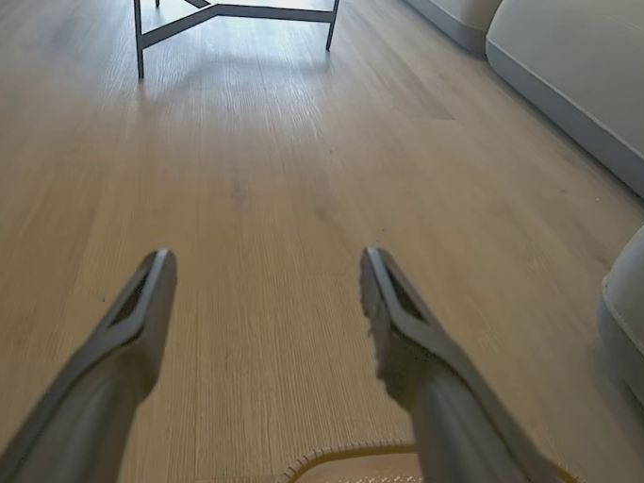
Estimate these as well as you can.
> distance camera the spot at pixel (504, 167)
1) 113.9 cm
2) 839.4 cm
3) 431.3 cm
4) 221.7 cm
1
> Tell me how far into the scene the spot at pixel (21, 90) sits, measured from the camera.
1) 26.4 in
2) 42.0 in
2
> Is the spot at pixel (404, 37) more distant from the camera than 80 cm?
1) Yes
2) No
1
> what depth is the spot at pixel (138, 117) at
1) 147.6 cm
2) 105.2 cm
2
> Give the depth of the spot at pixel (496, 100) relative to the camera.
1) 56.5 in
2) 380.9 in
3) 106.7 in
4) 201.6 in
1
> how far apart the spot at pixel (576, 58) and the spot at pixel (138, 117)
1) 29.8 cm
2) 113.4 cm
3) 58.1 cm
2
